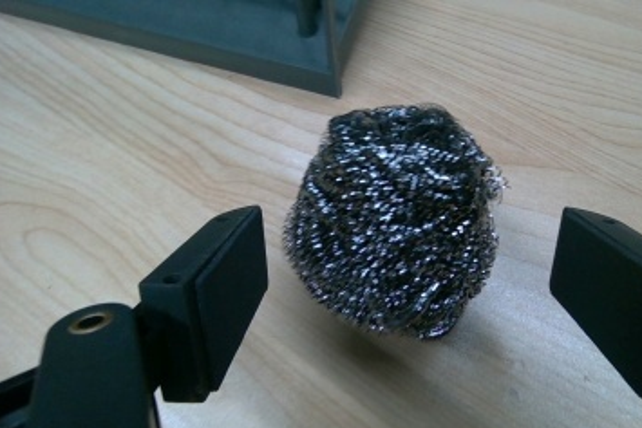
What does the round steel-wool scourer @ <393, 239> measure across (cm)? 5.5
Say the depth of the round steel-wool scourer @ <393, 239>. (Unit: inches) 3.6
